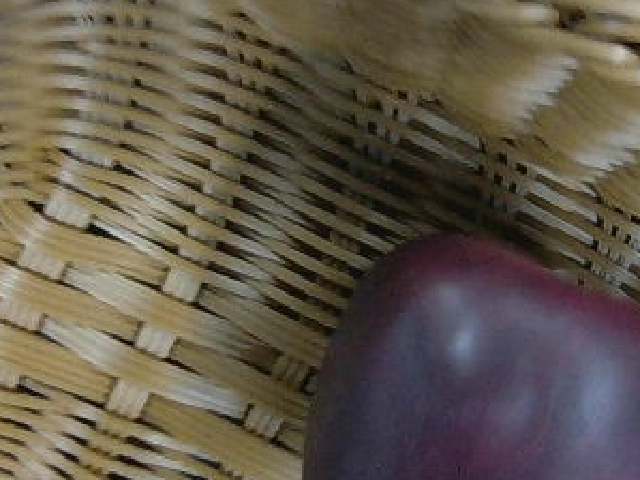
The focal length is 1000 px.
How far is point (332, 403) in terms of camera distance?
206 mm

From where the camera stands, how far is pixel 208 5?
9.18 inches

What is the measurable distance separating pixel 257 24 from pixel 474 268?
83mm

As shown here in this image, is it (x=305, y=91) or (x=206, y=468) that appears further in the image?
(x=206, y=468)

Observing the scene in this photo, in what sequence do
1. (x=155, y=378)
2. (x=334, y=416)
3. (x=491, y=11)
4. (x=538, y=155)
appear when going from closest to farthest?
(x=491, y=11)
(x=334, y=416)
(x=538, y=155)
(x=155, y=378)

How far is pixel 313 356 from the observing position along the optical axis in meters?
0.253

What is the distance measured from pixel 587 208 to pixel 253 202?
82 millimetres

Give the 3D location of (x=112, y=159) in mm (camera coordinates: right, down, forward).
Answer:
(-50, -20, 247)

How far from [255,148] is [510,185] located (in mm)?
63

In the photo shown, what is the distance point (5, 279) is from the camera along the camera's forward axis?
0.256 m

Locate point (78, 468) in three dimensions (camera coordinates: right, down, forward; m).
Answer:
(-0.062, 0.059, 0.265)

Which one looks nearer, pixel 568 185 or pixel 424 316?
pixel 424 316

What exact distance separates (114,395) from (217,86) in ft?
0.274

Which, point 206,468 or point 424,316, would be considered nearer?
point 424,316

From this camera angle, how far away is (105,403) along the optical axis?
0.262m

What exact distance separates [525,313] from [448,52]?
0.058 metres

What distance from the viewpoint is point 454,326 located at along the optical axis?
0.189 metres

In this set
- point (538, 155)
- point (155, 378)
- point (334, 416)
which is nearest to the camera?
point (334, 416)

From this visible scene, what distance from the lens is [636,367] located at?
7.53 inches

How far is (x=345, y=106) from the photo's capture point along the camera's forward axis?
24.0 centimetres

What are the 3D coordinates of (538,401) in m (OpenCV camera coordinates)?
(0.041, 0.030, 0.185)

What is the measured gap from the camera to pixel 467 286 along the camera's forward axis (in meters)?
0.193
